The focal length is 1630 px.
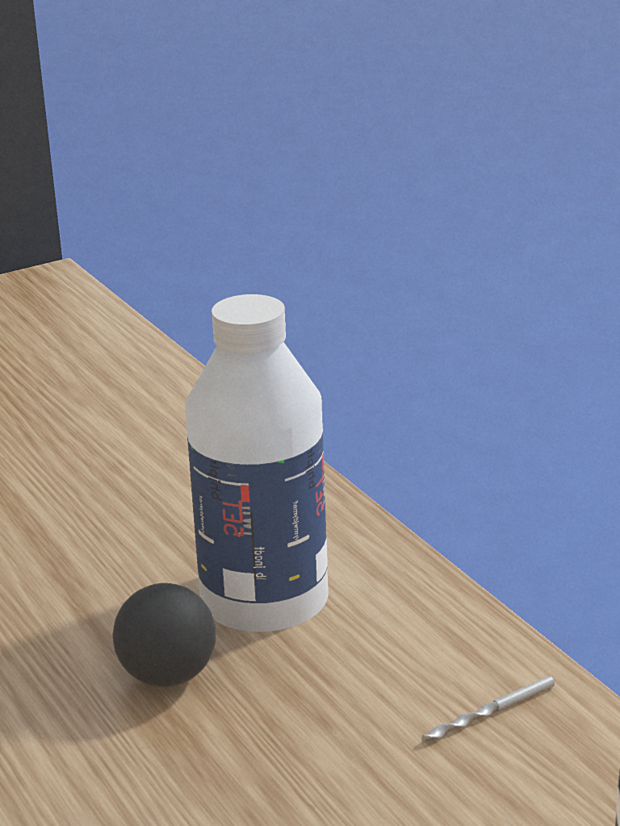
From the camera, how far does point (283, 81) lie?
3.951 m

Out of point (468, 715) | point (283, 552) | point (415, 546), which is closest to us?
point (468, 715)

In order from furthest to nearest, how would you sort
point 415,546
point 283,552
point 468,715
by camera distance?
point 415,546 > point 283,552 > point 468,715

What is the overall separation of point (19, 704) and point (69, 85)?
346.4 centimetres

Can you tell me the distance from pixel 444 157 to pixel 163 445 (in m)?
2.641

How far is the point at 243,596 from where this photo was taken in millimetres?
706

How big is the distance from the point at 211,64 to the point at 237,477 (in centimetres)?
354.8

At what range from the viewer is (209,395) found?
0.676 m

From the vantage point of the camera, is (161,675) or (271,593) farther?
(271,593)

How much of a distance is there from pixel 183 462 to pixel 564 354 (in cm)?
179.4

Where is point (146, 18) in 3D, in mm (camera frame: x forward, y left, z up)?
(4532, 453, 1093)

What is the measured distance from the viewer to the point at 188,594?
671 millimetres

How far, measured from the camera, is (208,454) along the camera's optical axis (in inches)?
26.78

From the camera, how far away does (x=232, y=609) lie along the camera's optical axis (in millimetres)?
712

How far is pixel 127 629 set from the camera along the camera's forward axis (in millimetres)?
662

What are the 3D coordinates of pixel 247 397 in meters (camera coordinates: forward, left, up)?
(0.669, 0.026, 0.006)

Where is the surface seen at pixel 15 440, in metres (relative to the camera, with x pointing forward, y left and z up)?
(0.877, 0.158, -0.015)

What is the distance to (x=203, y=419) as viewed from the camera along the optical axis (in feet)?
2.218

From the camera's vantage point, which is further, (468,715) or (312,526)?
(312,526)

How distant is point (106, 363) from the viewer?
95.7 cm

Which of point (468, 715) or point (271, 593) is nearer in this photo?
point (468, 715)

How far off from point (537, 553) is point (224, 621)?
139.7 centimetres

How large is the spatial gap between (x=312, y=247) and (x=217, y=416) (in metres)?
2.358
